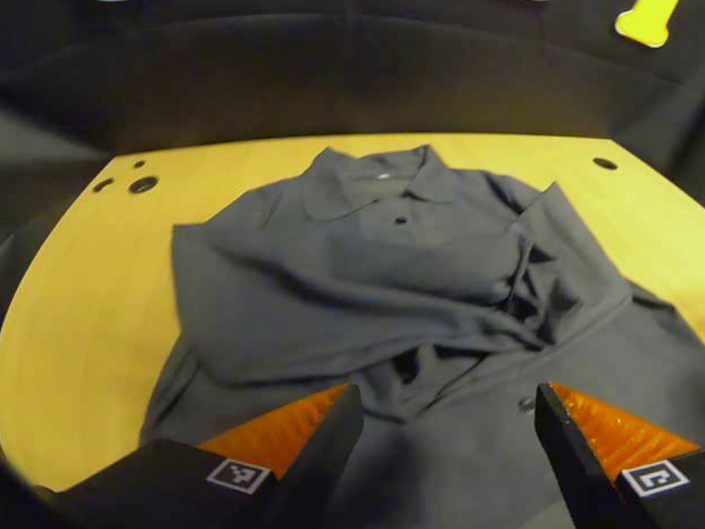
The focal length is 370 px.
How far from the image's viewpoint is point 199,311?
29.7 cm

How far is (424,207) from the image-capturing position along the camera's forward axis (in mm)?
449

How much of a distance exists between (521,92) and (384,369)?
0.572 metres

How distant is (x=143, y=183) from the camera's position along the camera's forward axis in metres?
0.522

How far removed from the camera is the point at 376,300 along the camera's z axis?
25.6 centimetres

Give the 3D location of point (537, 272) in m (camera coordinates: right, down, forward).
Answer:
(0.150, 0.010, 0.270)

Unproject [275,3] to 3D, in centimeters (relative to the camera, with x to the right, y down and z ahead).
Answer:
(-13.9, -39.3, 37.7)

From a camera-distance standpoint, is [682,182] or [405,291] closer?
[405,291]

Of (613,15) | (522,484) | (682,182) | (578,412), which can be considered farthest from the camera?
(682,182)

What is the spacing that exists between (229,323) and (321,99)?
0.434m

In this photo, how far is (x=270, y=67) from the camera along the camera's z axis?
47.1 cm

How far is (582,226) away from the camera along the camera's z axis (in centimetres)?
35.7

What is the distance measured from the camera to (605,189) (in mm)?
473

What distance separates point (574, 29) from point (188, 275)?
67.9 centimetres

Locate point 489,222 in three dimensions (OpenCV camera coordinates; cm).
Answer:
(16.9, -5.9, 42.6)

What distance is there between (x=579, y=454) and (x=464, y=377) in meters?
0.159

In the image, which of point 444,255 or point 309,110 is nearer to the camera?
point 444,255

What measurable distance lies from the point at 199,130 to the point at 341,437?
61.0cm

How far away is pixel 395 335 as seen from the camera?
9.61 inches

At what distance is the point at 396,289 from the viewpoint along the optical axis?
0.261 metres

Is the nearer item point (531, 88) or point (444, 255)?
point (444, 255)

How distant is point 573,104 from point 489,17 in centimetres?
27.5

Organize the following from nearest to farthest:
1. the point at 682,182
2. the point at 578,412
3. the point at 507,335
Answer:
the point at 578,412, the point at 507,335, the point at 682,182
